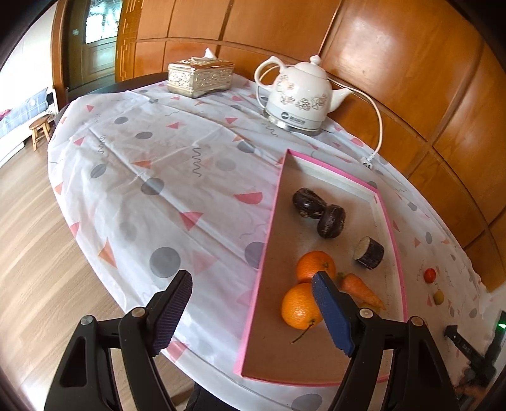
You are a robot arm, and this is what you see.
Viewing this photo on a small screen that starts at the top and scrolls down, which of the dark brown round fruit @ column 308, row 203 or the white kettle comes into view last?
[A] the dark brown round fruit [B] the white kettle
-> [A]
If the patterned cloth @ column 164, row 183 were shoved to the left across the picture, would it head toward the middle or the edge?
[A] the middle [B] the edge
-> [B]
